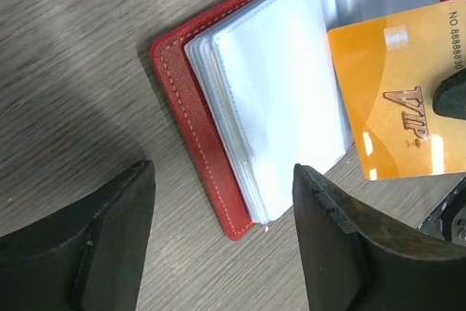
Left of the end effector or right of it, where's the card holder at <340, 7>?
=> Pretty sure it's right.
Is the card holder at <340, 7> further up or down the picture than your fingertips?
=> In the picture, the card holder at <340, 7> appears further up.
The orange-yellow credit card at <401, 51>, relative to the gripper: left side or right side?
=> Right, judging by the image.
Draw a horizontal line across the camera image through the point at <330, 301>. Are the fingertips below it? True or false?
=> False.
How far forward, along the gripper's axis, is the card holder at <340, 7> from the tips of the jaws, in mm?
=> Estimated 62 millimetres.
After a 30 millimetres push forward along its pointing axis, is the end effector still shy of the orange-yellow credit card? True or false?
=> True.
